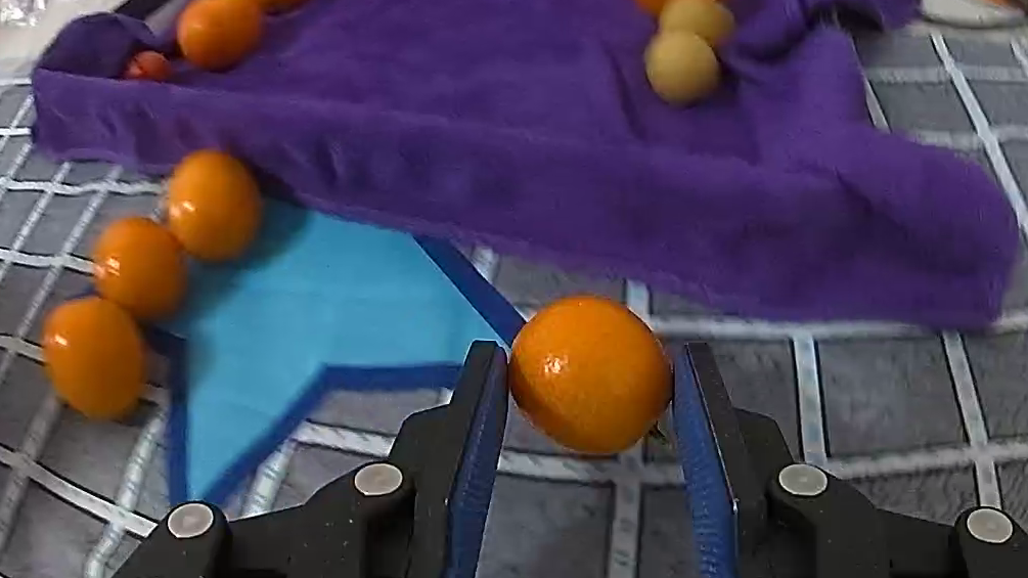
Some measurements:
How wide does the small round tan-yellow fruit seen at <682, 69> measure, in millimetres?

approximately 24 mm

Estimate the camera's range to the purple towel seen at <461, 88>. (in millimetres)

approximately 221 mm

